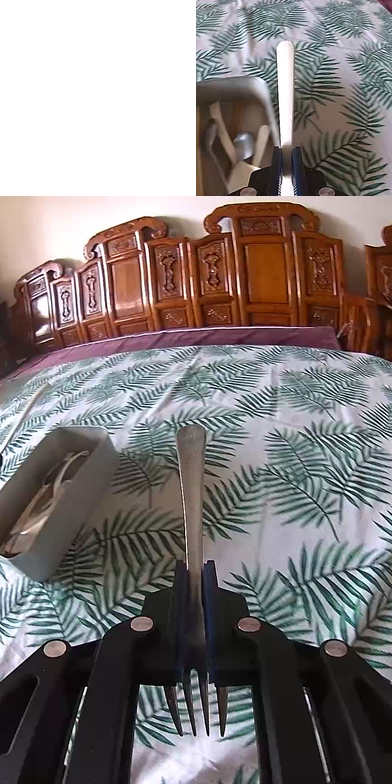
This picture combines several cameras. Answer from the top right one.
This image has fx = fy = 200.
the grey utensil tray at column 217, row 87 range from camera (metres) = 0.266
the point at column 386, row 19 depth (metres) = 0.568
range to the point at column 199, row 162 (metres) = 0.232
